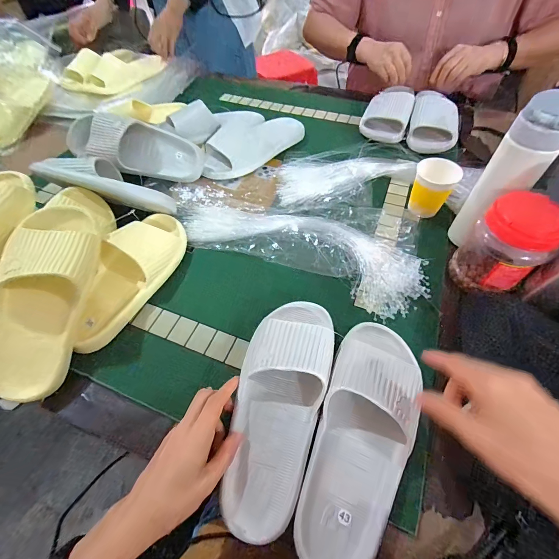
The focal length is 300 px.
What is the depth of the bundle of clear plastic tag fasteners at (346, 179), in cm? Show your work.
Edge pixels: (277, 185), (415, 176)
Real size ~ 28.1 cm
Size in the image = sqrt((415 - 277)**2 + (185 - 176)**2) = 138 px
Depth = focal length * real size / size in the image = 300 * 28.1 / 138 = 61.1 cm
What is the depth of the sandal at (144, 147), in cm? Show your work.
Edge pixels: (69, 127), (203, 167)
Real size ~ 28.3 cm
Size in the image = sqrt((203 - 69)**2 + (167 - 127)**2) = 140 px
Depth = focal length * real size / size in the image = 300 * 28.3 / 140 = 60.6 cm
